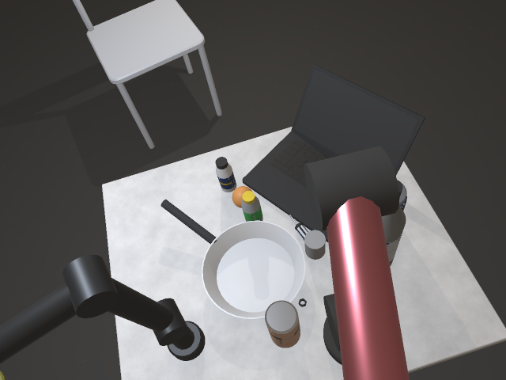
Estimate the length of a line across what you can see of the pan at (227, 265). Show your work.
Physical span ≈ 20.3 cm
Edge pixels: (218, 307), (236, 225)
Apparent span = √((236 − 218)² + (307 − 225)²) = 84 px
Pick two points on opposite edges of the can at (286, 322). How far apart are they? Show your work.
Physical span ≈ 6.3 cm
Edge pixels: (268, 329), (298, 319)
Apparent span = √((298 − 268)² + (329 − 319)²) = 32 px
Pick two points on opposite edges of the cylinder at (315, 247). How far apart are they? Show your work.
Physical span ≈ 6.9 cm
Edge pixels: (315, 230), (315, 259)
Apparent span = 259 − 230 = 29 px
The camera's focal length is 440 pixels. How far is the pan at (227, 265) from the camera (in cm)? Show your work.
Distance from the camera = focal length × physical span ÷ apparent span = 440 × 20.3 ÷ 84 = 106.3 cm
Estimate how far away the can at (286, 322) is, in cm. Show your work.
Distance from the camera = focal length × physical span ÷ apparent span = 440 × 6.3 ÷ 32 = 86.6 cm
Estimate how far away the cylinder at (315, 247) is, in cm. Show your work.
Distance from the camera = focal length × physical span ÷ apparent span = 440 × 6.9 ÷ 29 = 104.7 cm
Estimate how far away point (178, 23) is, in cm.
194.4
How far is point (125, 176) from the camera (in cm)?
210.5
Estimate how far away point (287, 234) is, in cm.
104.2
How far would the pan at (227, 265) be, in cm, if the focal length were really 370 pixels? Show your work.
Distance from the camera = focal length × physical span ÷ apparent span = 370 × 20.3 ÷ 84 = 89.4 cm
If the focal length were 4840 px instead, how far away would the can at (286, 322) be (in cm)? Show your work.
Distance from the camera = focal length × physical span ÷ apparent span = 4840 × 6.3 ÷ 32 = 952.9 cm
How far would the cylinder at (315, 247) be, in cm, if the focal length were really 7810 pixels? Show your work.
Distance from the camera = focal length × physical span ÷ apparent span = 7810 × 6.9 ÷ 29 = 1858.2 cm
